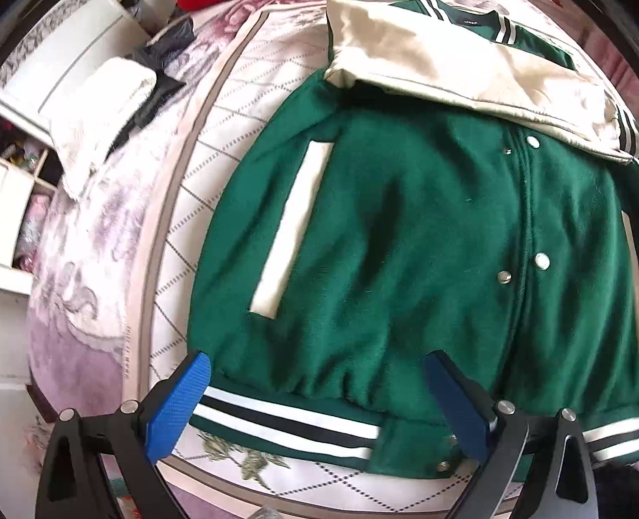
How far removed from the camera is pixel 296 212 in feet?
0.66

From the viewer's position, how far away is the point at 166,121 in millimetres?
317

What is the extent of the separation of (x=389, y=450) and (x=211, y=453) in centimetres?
15.6

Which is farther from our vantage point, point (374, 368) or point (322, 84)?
point (322, 84)

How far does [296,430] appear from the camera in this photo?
153mm

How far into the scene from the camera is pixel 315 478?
5.91 inches

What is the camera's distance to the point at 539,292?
0.469 feet

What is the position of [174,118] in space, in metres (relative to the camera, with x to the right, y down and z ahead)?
(-0.219, -0.219, 0.311)

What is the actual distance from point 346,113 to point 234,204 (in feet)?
0.45

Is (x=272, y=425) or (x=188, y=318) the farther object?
(x=188, y=318)

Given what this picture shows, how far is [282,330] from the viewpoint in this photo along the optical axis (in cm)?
17.3

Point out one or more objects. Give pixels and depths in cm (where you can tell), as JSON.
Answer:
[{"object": "white quilt", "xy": [195, 166], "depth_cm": 25.6}, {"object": "green varsity jacket", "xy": [399, 251], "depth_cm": 17.5}, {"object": "striped hem", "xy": [289, 420], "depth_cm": 15.7}, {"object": "cream sleeve", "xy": [463, 77], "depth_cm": 18.7}, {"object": "white cushion", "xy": [98, 110]}]

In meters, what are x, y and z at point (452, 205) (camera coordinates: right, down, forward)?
(0.100, -0.042, 0.176)

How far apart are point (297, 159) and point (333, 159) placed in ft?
0.10

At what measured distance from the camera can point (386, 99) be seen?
0.722ft

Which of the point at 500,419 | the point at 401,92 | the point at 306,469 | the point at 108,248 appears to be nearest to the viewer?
the point at 500,419

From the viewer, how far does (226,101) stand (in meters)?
0.28

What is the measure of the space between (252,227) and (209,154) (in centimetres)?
12.8
